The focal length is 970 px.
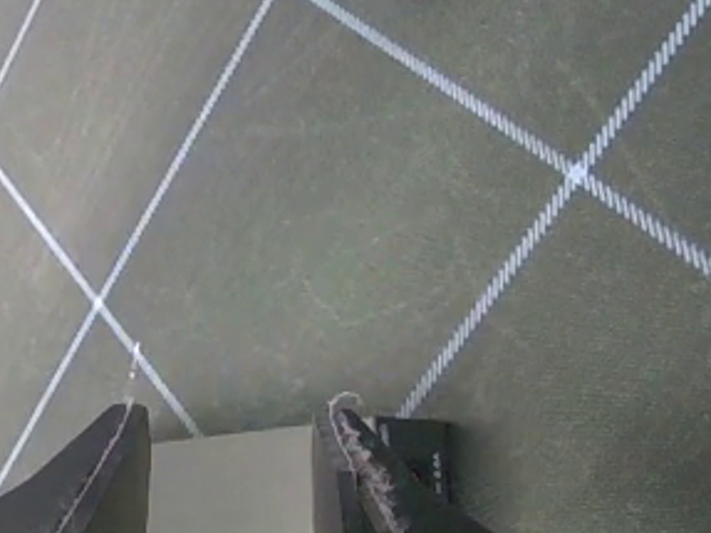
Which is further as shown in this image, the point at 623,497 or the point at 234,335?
the point at 234,335

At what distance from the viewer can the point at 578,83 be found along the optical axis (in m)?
0.198

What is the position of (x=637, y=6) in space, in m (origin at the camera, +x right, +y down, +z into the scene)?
(0.053, -0.049, 0.193)

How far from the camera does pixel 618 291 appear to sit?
0.613 feet

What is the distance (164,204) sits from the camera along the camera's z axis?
268mm

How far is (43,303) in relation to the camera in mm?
296

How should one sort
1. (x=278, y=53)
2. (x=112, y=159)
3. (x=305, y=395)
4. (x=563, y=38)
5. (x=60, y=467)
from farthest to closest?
(x=112, y=159) > (x=278, y=53) > (x=305, y=395) > (x=563, y=38) > (x=60, y=467)

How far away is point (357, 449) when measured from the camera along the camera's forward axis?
0.402 ft

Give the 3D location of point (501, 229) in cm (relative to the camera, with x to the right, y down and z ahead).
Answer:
(2.9, -0.7, 20.3)

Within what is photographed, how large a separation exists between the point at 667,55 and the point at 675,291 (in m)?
0.044

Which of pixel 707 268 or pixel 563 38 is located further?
pixel 563 38

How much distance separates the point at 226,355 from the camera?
245 millimetres

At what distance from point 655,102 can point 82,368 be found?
0.174 metres

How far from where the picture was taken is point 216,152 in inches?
10.17

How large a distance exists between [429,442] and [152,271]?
0.103 metres

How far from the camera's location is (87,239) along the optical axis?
0.943 ft

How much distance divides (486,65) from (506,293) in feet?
0.161
